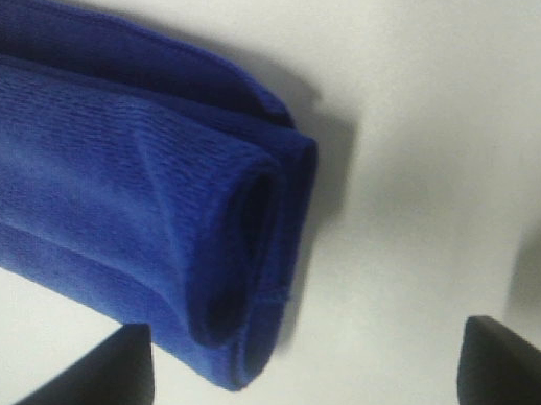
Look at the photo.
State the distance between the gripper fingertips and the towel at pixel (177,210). roughly 1.8in
